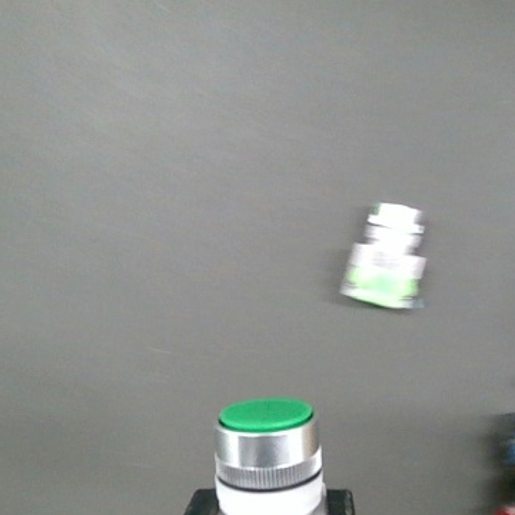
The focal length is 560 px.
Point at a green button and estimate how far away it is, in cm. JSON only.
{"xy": [268, 415], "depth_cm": 14.8}
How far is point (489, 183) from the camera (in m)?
0.363
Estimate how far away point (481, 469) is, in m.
0.395
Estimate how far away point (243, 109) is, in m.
0.359
